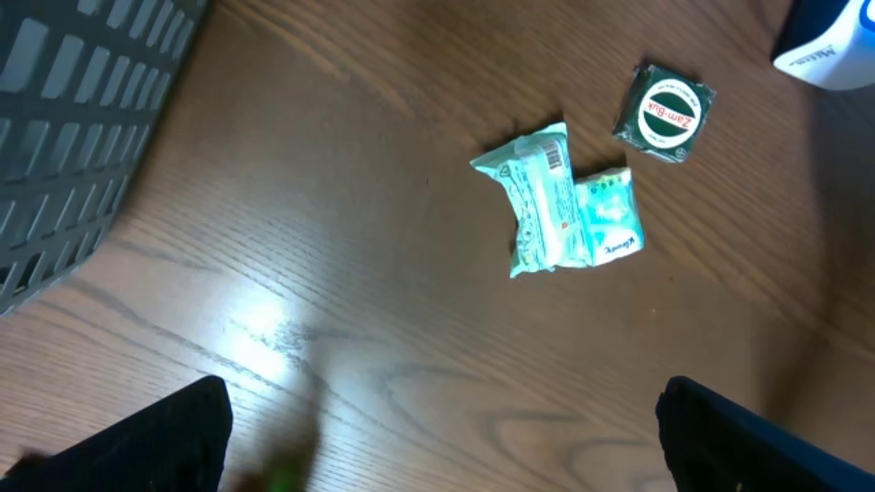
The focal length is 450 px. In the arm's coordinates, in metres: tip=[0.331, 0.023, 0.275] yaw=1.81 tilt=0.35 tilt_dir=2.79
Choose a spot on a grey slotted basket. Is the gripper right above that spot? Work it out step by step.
Grey slotted basket: at (92, 52)
Going straight down, the gripper lands at: (372, 230)
Offset right in the picture ≈ -0.131 m
Offset up in the picture ≈ 0.102 m
Picture right, in the arm's axes = (cos(yaw), sin(yaw)) = (cos(1.81), sin(1.81)) = (-0.237, 0.972)
Picture up, in the arm's axes = (-sin(yaw), cos(yaw)) = (-0.972, -0.237)
Move = offset right × picture right + offset up × picture up = -0.131 × (-0.237, 0.972) + 0.102 × (-0.972, -0.237) = (-0.068, -0.152) m
New position = tip + move = (0.331, 0.023) + (-0.068, -0.152) = (0.263, -0.129) m
Length of the move = √((-0.068)² + (-0.152)²) = 0.167 m
Lined up (within 0.02 m)? 0.167 ≥ 0.02, so no
